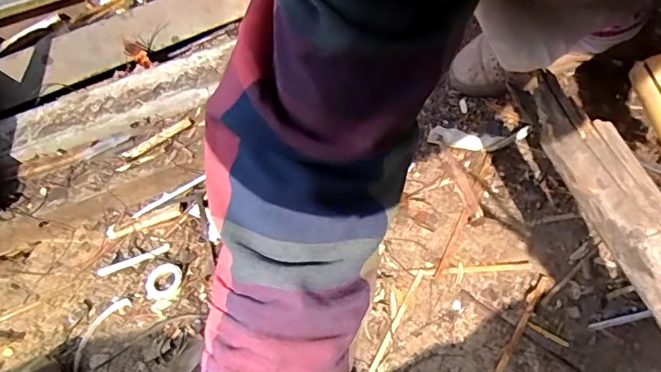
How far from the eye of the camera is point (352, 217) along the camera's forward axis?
295 millimetres

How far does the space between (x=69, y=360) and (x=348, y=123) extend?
0.42 m

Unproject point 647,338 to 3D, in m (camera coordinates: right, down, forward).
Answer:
(0.271, 0.130, 0.439)

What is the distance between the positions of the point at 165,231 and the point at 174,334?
0.421ft

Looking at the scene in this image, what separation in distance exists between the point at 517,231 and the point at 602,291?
0.300 ft

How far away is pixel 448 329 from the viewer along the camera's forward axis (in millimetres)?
481

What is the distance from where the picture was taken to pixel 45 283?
58.0cm

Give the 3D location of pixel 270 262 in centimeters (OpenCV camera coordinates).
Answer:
(-3.3, 4.2, 28.4)

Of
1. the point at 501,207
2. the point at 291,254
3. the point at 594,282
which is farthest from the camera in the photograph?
the point at 501,207

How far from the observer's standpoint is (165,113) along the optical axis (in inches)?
25.38

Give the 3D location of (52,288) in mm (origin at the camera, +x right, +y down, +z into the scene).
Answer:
(-311, 115, 576)

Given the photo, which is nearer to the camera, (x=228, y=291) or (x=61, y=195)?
(x=228, y=291)

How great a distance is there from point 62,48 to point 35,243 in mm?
271

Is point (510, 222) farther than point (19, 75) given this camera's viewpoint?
No

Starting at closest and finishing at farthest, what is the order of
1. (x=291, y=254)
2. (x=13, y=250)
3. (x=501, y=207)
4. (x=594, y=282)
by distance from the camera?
1. (x=291, y=254)
2. (x=594, y=282)
3. (x=501, y=207)
4. (x=13, y=250)

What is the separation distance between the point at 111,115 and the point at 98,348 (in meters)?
0.27

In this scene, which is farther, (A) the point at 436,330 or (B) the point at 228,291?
(A) the point at 436,330

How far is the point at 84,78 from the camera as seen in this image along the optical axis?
2.353 ft

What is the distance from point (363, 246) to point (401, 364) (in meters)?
0.22

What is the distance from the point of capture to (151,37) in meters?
0.72

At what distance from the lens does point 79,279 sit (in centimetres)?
58.0

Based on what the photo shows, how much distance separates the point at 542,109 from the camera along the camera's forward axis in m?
0.29

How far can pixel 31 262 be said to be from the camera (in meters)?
0.60
